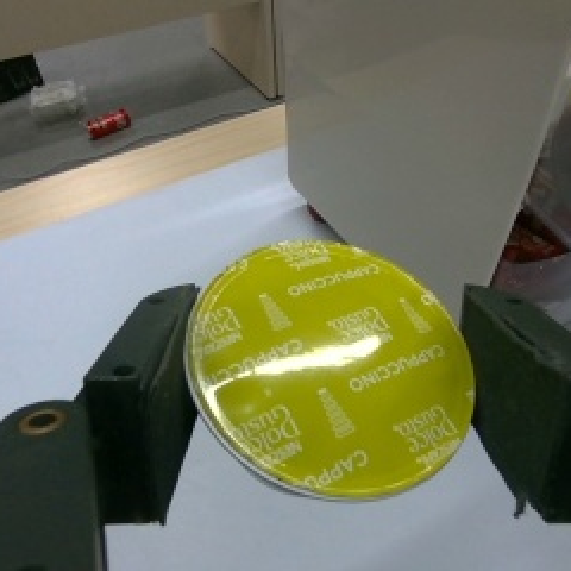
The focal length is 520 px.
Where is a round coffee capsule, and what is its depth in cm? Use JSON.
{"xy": [331, 372], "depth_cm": 8.8}
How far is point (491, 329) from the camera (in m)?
0.088
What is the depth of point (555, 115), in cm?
15.4
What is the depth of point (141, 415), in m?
0.070
